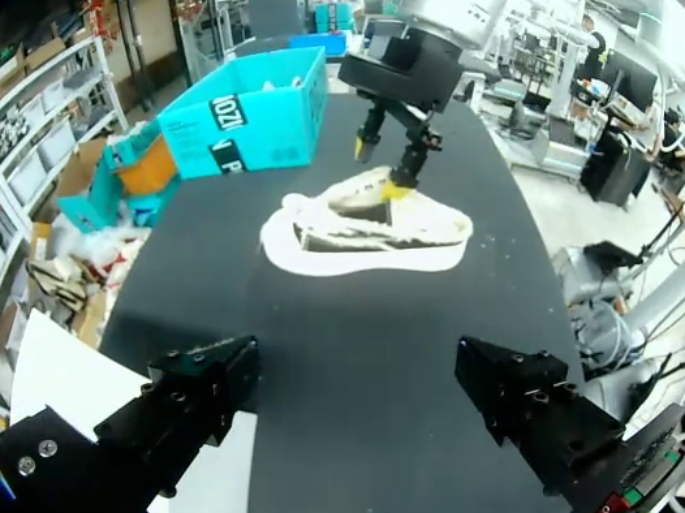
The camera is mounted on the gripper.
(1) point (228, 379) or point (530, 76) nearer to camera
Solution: point (228, 379)
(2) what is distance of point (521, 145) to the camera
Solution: Approximately 1.720 m.
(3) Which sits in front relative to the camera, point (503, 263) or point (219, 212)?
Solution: Pretty sure it's point (503, 263).
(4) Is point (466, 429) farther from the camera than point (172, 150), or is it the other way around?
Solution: That's point (172, 150).
